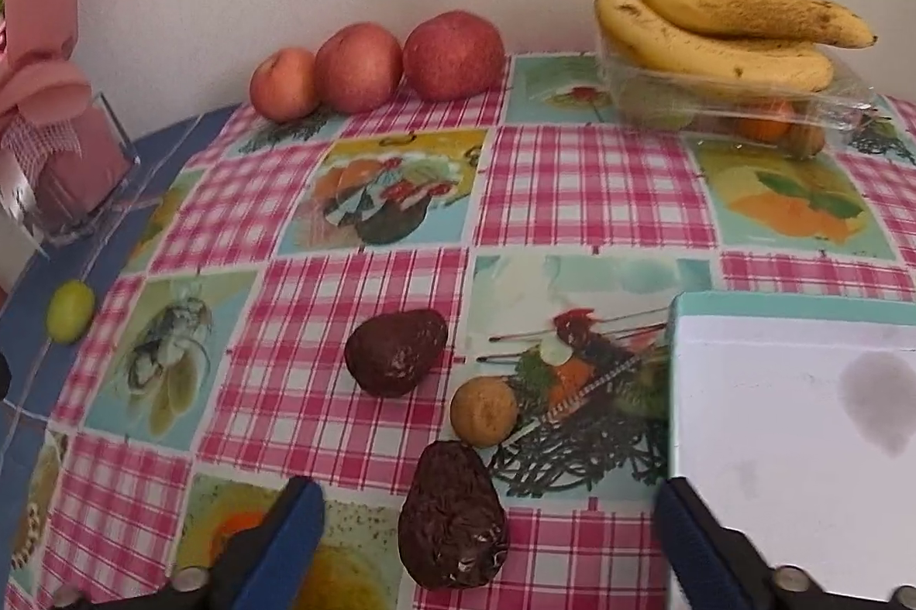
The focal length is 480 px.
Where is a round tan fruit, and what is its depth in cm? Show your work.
Location: (484, 412)
Edges: (483, 376), (483, 448)
Size in the image = 448 − 376 = 72 px
Actual size ≈ 2.6 cm
Distance from the camera = focal length × actual size ÷ size in the image = 480 × 2.6 ÷ 72 = 17.3 cm
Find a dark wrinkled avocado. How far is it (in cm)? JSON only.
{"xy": [453, 528], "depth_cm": 13.8}
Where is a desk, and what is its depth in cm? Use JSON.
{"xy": [589, 195], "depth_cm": 24.0}
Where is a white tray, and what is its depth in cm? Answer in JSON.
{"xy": [876, 489], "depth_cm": 13.9}
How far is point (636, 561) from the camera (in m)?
0.151
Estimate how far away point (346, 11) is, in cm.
34.1
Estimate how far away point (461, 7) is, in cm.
33.2
